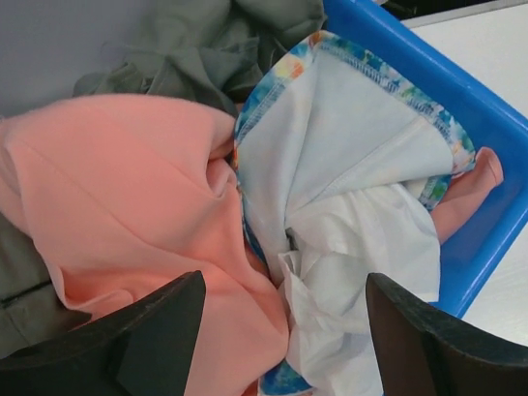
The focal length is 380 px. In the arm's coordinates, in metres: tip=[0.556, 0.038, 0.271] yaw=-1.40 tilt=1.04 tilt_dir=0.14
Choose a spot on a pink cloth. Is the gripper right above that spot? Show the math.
Pink cloth: pixel (118, 183)
Where the gripper would land: (280, 286)
Gap right in the picture ~ -0.094 m
Gap up in the picture ~ 0.057 m
Picture right, in the arm's axes = (cos(yaw), sin(yaw)) = (cos(-1.40), sin(-1.40)) = (0.170, -0.985)
Picture up, in the arm's axes = (-sin(yaw), cos(yaw)) = (0.985, 0.170)
Move = gap right * picture right + gap up * picture up = -0.094 * (0.170, -0.985) + 0.057 * (0.985, 0.170) = (0.040, 0.102) m
Target = tip + move = (0.556, 0.038) + (0.040, 0.102) = (0.596, 0.140) m
Distance to move = sqrt(0.040**2 + 0.102**2) = 0.110 m
Lined up (within 0.02 m)? 0.110 >= 0.02, so no
